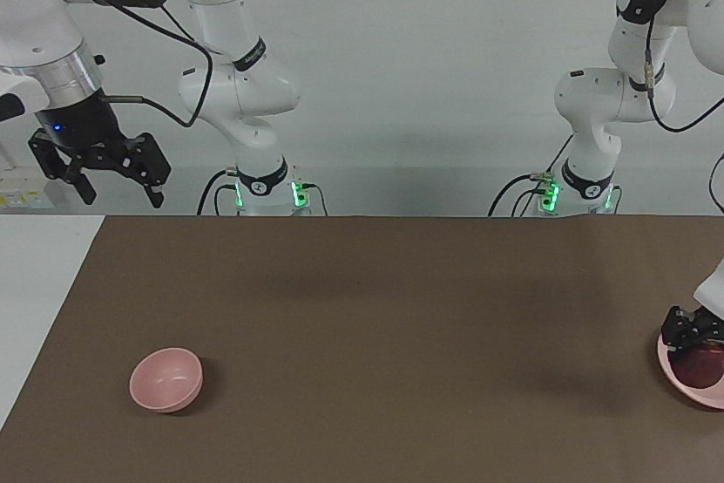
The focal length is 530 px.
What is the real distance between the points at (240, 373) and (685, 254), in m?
0.971
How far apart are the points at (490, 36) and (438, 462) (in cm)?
125.1
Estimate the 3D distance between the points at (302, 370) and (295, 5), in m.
1.072
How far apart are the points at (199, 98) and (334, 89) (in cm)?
65.7
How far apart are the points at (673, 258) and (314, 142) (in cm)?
121.6
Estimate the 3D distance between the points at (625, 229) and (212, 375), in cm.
93.6
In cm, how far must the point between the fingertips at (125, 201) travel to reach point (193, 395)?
36.8
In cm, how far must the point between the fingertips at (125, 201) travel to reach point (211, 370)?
37.9
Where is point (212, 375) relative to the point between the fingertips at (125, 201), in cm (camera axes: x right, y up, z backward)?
1.2, -26.2, -27.5
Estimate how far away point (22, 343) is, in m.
1.023
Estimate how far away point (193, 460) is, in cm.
89.4
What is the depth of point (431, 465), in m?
0.894
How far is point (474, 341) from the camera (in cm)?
104.4
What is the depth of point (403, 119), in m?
1.764
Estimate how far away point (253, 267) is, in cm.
114.8
